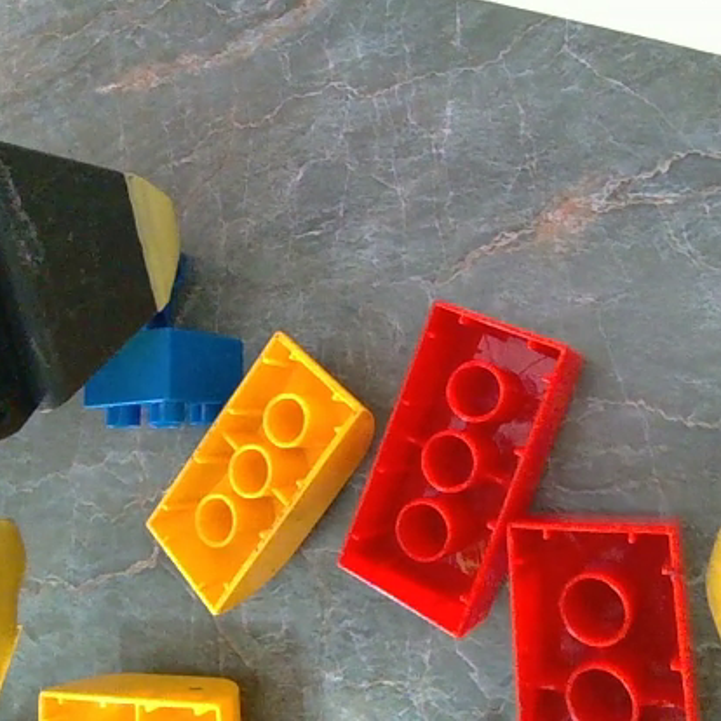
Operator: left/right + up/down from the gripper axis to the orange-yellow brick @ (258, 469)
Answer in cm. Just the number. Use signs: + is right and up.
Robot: -2.8, -4.3
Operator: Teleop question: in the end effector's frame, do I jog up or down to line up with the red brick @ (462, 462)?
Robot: down
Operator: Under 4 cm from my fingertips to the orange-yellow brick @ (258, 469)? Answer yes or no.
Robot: no
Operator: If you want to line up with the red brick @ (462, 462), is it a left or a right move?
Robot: right
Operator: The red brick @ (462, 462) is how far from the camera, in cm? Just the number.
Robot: 15.2
